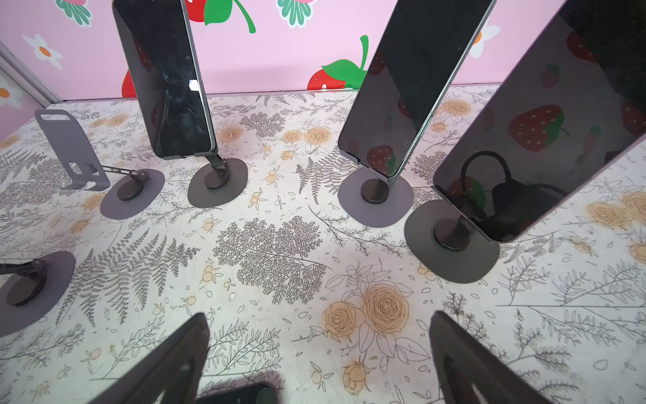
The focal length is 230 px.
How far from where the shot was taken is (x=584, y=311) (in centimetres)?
18.2

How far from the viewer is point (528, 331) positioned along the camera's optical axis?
179mm

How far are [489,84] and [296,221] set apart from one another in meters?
0.384

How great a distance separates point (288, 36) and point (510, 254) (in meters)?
0.431

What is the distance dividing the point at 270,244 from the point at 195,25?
40.5cm

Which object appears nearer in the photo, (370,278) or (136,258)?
(370,278)

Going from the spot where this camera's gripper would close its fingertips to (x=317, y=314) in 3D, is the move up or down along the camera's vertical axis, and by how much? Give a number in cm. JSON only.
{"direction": "down", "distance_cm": 4.9}

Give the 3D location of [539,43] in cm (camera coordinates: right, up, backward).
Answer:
(13.3, 8.6, -13.6)

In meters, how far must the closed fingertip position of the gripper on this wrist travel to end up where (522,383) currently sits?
0.065

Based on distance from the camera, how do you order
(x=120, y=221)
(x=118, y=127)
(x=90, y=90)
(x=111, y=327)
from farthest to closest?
(x=90, y=90)
(x=118, y=127)
(x=120, y=221)
(x=111, y=327)

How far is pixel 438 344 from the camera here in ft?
0.288

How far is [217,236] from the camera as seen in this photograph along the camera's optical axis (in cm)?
26.2

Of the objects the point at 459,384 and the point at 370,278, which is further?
the point at 370,278

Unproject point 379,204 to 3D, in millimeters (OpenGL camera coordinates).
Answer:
(69, -9, -260)

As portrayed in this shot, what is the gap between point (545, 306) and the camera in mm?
186

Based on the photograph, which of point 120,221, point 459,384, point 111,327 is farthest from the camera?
point 120,221

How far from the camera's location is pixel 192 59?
228 millimetres

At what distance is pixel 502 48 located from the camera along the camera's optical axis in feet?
1.200

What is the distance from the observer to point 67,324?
0.224 m

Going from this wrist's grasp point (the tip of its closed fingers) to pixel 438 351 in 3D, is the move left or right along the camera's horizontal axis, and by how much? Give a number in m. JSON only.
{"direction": "right", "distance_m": 0.048}

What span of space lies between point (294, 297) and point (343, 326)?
5.0 centimetres

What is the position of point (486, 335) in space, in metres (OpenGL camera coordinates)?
(0.133, -0.104, -0.180)

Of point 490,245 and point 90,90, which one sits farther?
point 90,90

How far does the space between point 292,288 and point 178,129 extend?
200mm

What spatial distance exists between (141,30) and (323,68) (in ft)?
0.932

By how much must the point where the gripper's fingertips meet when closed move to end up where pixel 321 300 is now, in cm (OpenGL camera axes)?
(0.3, -4.0, -11.5)

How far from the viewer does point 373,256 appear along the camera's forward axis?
0.227m
